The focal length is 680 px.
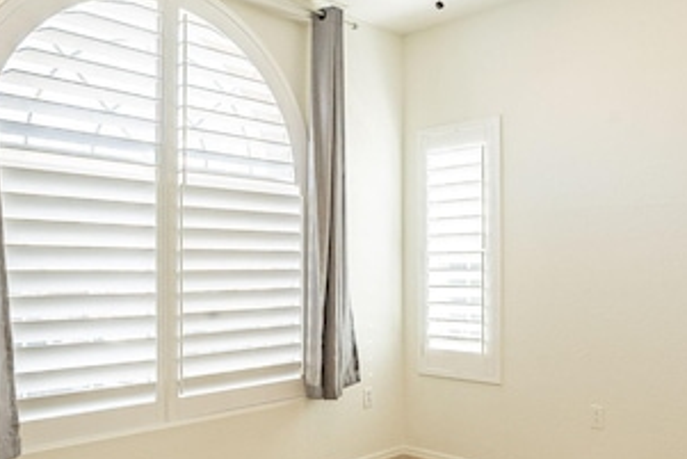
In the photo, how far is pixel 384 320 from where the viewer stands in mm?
4495

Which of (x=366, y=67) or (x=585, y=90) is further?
(x=366, y=67)

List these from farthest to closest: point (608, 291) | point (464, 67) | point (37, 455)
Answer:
point (464, 67)
point (608, 291)
point (37, 455)

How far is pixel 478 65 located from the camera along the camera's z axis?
168 inches

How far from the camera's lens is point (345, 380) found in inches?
157

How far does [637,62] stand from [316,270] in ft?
6.86

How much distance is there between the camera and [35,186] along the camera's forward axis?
9.95 ft

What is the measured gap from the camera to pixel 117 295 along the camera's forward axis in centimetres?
322

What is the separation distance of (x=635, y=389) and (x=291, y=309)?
194cm

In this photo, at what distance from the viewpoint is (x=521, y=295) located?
12.9 ft

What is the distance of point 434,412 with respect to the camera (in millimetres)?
4389

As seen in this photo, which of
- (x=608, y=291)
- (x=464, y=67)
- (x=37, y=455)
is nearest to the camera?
(x=37, y=455)

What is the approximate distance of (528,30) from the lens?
4.01m

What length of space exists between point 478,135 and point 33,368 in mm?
2738

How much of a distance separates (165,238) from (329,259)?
0.96m

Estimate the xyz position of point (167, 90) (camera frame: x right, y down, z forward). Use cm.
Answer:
(-85, -68, 350)

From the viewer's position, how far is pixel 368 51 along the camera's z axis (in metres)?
4.53

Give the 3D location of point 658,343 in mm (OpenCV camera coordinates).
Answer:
(1631, 590, 3347)

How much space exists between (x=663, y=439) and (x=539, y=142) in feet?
5.79

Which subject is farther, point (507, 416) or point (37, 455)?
point (507, 416)

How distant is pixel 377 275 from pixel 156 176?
1.63 metres

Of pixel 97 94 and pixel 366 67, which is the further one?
pixel 366 67

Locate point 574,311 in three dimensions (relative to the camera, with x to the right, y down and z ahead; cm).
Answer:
(130, 46, 370)
